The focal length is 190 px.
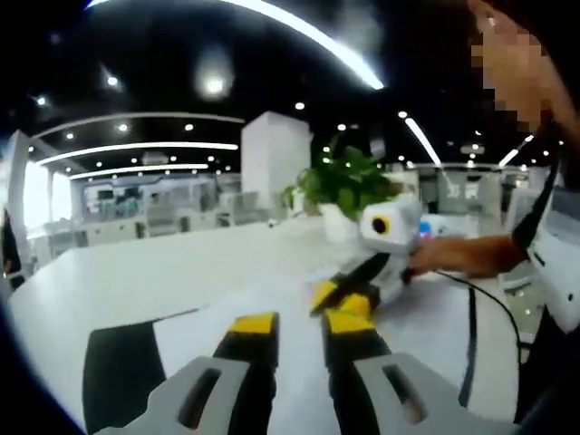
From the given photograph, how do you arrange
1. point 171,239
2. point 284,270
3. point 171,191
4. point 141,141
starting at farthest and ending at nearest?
point 171,191, point 141,141, point 171,239, point 284,270

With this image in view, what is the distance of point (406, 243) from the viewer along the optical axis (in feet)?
0.710

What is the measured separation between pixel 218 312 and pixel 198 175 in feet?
18.062

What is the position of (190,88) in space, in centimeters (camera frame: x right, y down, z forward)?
(-173.5, -220.2, 221.3)

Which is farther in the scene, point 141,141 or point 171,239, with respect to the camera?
point 141,141

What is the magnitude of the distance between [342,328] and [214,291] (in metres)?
0.280

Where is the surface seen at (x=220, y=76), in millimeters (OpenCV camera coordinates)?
(-1175, -2251, 2151)

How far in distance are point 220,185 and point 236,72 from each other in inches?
140.05

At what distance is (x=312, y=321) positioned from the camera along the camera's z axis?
0.220 metres

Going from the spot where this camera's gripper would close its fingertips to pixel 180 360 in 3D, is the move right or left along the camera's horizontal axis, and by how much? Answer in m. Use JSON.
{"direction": "left", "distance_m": 0.115}

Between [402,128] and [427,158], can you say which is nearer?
[402,128]

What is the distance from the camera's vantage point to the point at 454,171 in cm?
408.9

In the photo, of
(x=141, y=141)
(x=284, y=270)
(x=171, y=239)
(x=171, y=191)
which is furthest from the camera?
(x=171, y=191)

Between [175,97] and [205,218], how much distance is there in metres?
2.232

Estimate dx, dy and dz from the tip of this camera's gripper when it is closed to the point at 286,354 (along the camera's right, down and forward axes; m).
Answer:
(-0.008, 0.079, 0.037)

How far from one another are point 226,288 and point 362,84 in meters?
3.426

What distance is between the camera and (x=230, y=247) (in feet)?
1.999

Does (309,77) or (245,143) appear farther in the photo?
(245,143)

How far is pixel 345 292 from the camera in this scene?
22.0 cm

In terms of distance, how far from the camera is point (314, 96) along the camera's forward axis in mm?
2939

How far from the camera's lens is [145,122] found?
2.686 meters

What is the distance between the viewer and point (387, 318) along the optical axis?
0.206 meters

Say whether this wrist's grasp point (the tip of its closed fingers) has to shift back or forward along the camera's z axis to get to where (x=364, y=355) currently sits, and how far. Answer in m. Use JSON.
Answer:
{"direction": "back", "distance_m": 0.063}

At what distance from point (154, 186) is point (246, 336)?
5593 millimetres

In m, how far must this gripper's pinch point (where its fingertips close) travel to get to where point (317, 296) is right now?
0.112

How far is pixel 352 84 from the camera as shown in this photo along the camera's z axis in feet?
8.196

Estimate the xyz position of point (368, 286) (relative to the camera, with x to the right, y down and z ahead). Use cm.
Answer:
(8.1, 7.2, 20.3)
